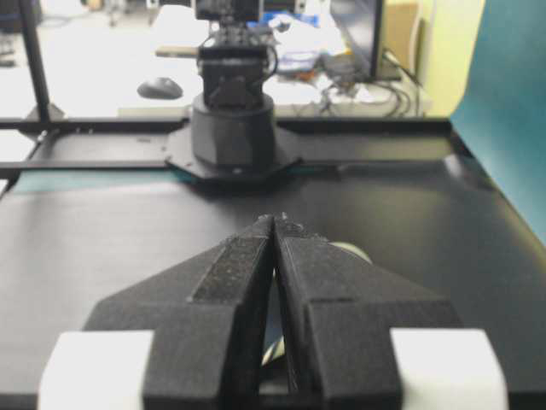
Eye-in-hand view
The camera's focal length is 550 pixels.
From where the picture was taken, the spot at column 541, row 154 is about 67.1 centimeters away.
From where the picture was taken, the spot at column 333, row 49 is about 154.4 centimeters away.
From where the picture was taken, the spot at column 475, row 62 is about 88.0 centimeters away.
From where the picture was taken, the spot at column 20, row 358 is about 51.4 centimeters away.
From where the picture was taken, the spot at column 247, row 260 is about 8.9 centimeters away.
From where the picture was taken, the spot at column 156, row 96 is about 120.1 centimeters away.
